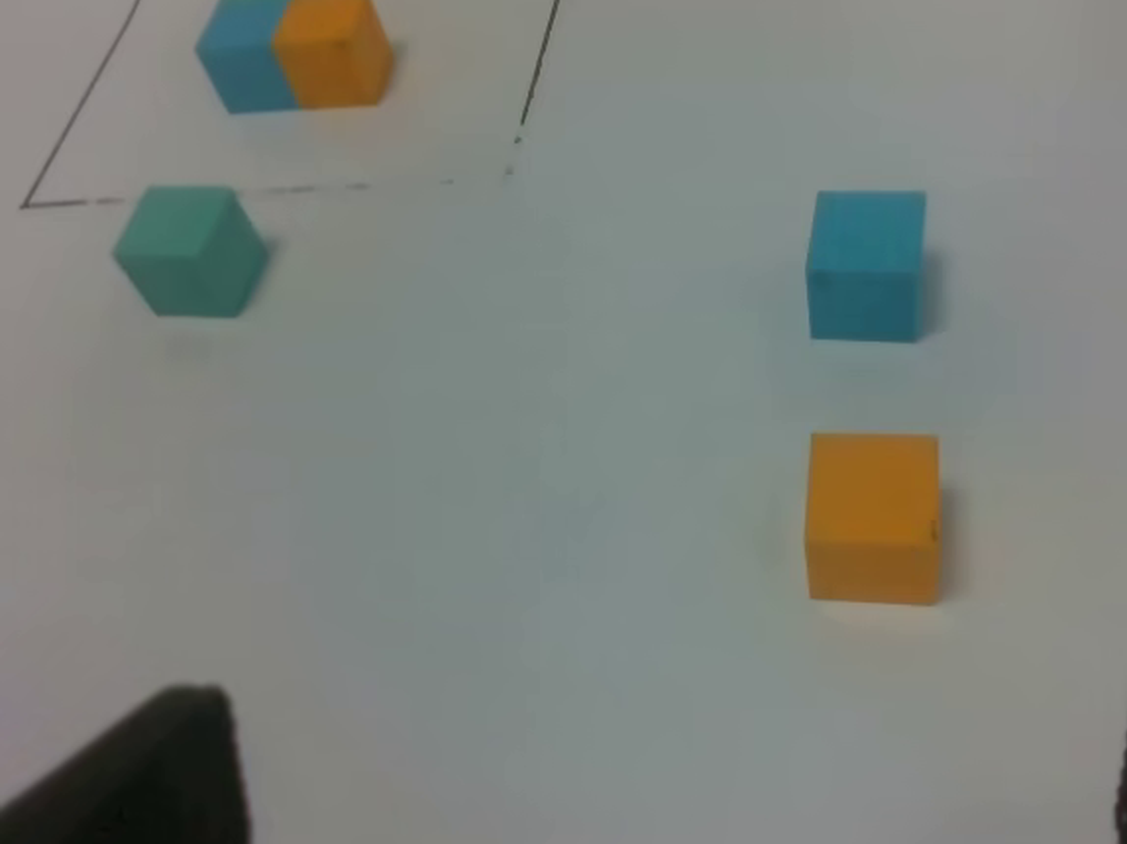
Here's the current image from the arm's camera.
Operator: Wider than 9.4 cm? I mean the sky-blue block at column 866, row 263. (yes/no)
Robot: no
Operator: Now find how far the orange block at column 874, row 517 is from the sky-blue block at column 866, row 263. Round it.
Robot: About 10 cm apart.
